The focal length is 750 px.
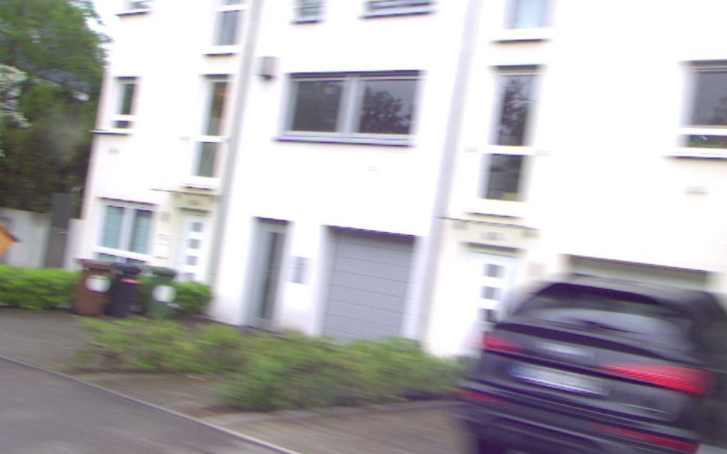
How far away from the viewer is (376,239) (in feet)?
45.6

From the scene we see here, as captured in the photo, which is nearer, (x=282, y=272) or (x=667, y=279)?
(x=667, y=279)

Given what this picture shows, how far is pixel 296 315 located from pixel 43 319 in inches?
168

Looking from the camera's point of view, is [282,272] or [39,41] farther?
[39,41]

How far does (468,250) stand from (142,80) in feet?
31.8

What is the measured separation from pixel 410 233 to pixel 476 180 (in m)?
1.49

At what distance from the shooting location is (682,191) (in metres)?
10.3

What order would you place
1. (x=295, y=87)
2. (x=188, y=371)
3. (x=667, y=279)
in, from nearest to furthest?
(x=188, y=371), (x=667, y=279), (x=295, y=87)

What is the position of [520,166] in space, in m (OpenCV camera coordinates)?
(2.67, -0.98, 12.64)

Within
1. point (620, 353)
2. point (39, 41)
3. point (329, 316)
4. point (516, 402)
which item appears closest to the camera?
point (620, 353)

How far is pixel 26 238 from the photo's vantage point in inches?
802

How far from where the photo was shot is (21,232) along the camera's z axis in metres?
20.6

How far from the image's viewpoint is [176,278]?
14.3 metres

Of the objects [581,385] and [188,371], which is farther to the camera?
[188,371]

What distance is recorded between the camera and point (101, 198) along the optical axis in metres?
18.6

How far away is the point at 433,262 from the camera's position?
12.5 m

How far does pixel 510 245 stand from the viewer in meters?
11.8

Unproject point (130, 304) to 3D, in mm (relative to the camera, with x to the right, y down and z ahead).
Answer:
(-4074, 1332, 13701)

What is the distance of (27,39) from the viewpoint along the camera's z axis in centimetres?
2671

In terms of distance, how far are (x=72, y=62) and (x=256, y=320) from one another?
17220 millimetres

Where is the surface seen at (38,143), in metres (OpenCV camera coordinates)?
(-8.34, -2.04, 20.50)

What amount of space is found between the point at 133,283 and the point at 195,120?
15.0ft

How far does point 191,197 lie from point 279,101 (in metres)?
2.96
